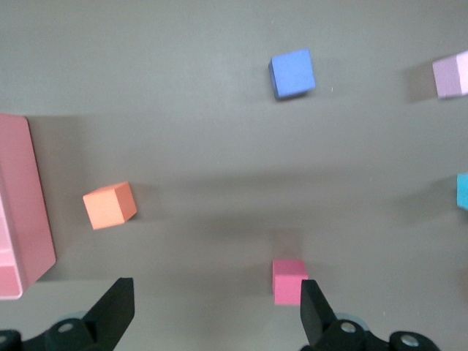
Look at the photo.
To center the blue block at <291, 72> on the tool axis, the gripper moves 9.4 centimeters to the right and 20.0 centimeters up.
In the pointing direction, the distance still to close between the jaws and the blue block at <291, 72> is 28.6 centimeters.
